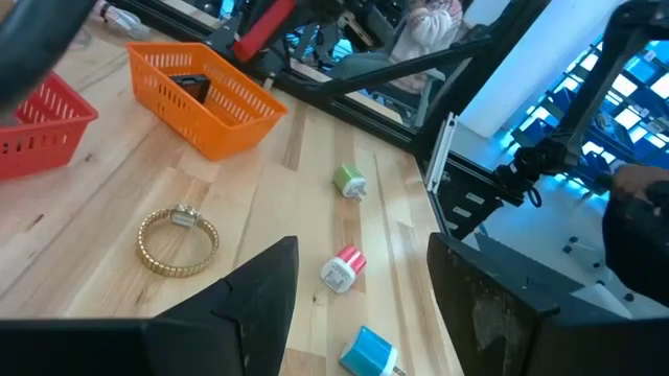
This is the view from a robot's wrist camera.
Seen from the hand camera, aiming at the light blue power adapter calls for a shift down.
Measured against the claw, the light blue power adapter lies right.
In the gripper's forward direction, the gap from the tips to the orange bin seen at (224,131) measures 23.7 centimetres.
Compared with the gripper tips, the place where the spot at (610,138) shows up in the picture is higher.
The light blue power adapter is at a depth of 25.3 centimetres.
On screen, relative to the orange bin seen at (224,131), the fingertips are lower.
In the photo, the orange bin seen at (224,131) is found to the left of the gripper.
